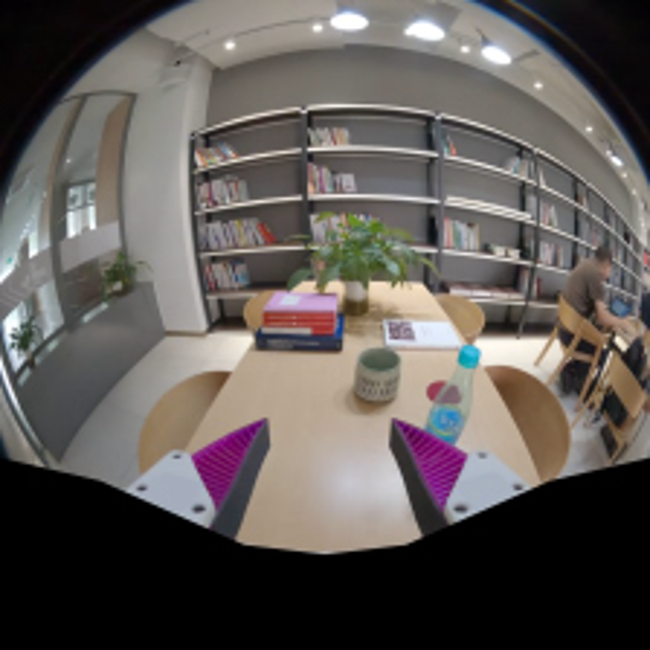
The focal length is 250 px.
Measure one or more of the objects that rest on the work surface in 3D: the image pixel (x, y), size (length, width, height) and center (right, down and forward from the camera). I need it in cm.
- clear plastic bottle: [448, 416], [5.6, 3.6, 22.2], [17.6, 14.5, 32.2] cm

